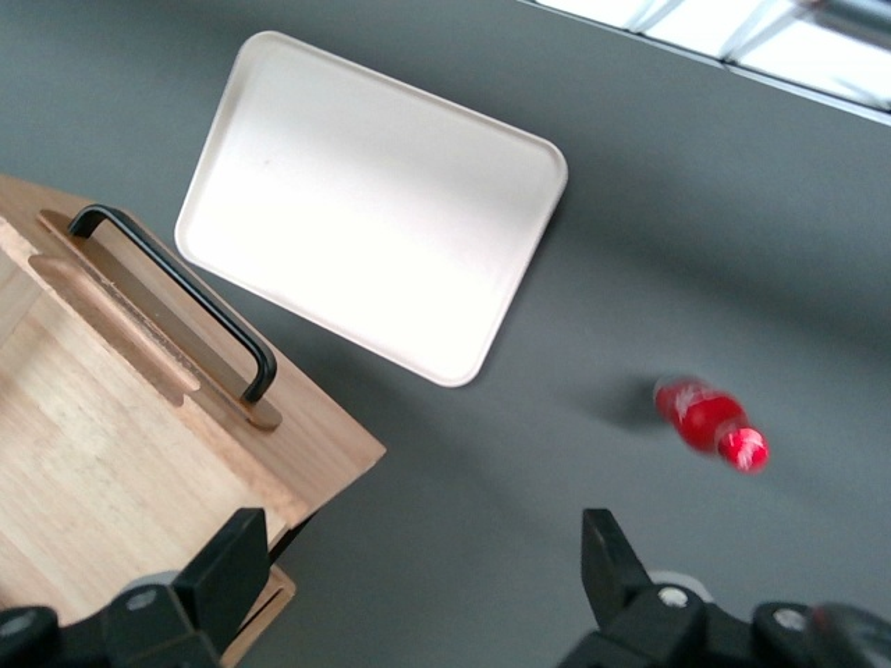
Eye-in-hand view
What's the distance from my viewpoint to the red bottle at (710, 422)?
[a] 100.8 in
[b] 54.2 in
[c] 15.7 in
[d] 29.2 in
c
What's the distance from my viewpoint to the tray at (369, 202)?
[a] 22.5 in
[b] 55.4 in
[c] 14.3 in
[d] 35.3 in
a
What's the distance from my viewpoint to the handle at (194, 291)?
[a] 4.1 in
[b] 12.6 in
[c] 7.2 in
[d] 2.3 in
b
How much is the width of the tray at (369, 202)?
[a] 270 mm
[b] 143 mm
a
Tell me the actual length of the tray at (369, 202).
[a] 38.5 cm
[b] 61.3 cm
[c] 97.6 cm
a
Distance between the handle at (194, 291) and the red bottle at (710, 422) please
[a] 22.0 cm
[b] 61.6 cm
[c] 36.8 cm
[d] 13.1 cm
c
